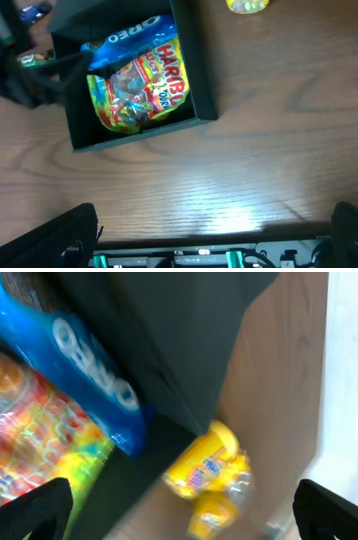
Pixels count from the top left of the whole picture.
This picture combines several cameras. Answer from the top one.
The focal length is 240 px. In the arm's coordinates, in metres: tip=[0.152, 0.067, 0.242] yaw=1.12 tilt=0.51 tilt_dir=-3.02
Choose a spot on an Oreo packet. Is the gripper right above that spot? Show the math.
Oreo packet: pixel (128, 37)
Spot straight below the gripper: (265, 156)
Offset right in the image: about -0.191 m
Offset up in the image: about 0.171 m
Image right, in the arm's axes = (cos(yaw), sin(yaw)) = (cos(1.12), sin(1.12)) = (0.436, 0.900)
Image up, in the arm's axes = (-sin(yaw), cos(yaw)) = (-0.900, 0.436)
Move = offset right * image right + offset up * image up = -0.191 * (0.436, 0.900) + 0.171 * (-0.900, 0.436) = (-0.237, -0.097) m
New position = tip + move = (0.152, 0.067) + (-0.237, -0.097) = (-0.085, -0.030) m
Distance to move = sqrt((-0.237)^2 + (-0.097)^2) = 0.256 m
Lined up (within 0.02 m)? 0.256 >= 0.02, so no
